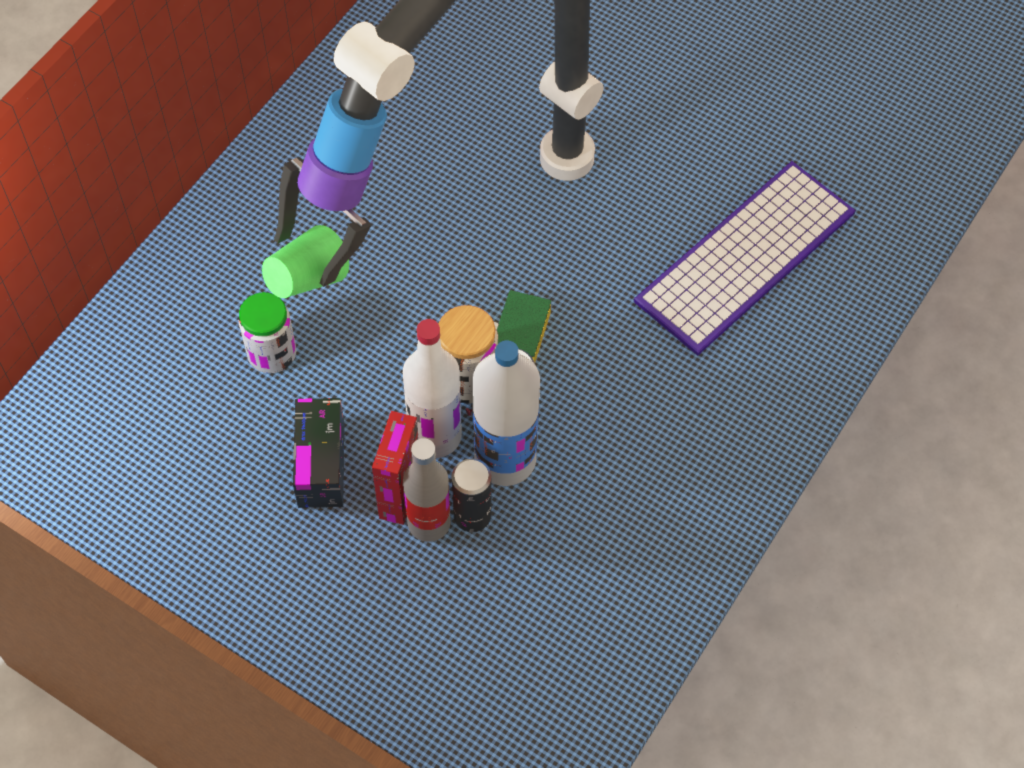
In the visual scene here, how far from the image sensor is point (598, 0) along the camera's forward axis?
114.73 inches

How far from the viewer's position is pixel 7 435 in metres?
2.525

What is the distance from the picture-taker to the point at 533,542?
2.454m

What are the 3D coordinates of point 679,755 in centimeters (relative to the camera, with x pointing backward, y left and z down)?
(-297.7, -28.2, 62.6)

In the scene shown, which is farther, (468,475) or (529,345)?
(529,345)

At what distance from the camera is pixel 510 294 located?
2602mm

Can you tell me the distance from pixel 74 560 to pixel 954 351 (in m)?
1.880

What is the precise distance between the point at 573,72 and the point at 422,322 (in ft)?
1.611

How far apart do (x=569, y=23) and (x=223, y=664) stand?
100.0cm

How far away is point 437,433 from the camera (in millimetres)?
2447

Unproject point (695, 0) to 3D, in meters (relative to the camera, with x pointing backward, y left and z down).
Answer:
(-2.916, -0.303, -0.633)

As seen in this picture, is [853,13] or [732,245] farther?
[853,13]

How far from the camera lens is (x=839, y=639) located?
307.7 cm

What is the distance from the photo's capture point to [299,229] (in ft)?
8.844

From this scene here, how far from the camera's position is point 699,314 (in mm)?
2613

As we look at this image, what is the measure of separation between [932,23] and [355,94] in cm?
121.9

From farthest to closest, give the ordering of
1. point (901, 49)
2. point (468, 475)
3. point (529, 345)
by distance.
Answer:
point (901, 49) > point (529, 345) > point (468, 475)
